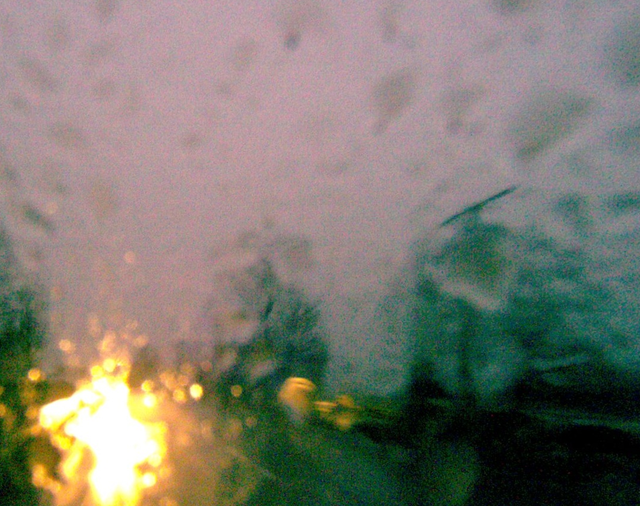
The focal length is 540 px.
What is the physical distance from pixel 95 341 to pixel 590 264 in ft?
136

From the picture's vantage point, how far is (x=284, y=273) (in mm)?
65150

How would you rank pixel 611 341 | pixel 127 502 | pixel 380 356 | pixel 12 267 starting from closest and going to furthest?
1. pixel 127 502
2. pixel 380 356
3. pixel 12 267
4. pixel 611 341

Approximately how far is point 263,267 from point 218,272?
537cm

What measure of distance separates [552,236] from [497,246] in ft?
54.2

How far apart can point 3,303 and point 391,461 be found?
23.2m

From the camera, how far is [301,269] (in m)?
67.0

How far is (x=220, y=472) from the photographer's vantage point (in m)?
8.73

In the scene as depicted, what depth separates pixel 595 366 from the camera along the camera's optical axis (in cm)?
3945

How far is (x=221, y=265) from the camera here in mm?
66235

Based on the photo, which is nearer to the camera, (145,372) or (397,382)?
(397,382)

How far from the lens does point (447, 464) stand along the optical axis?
1005 cm

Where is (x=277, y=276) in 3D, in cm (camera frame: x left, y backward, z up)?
(494, -6256, -242)

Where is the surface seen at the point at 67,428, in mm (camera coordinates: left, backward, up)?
(8831, -17194, -5912)

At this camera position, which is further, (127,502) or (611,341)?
(611,341)

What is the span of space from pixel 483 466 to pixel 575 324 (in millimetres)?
33841

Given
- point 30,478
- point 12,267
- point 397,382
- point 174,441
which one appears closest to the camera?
point 174,441

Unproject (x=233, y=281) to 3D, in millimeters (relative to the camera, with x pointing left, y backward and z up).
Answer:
(10503, -67151, -3053)

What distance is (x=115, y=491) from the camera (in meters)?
6.93

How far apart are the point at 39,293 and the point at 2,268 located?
226cm

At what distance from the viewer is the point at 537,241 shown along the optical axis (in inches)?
1621

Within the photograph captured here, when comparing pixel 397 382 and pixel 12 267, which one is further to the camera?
pixel 397 382

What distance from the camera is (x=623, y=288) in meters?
40.0
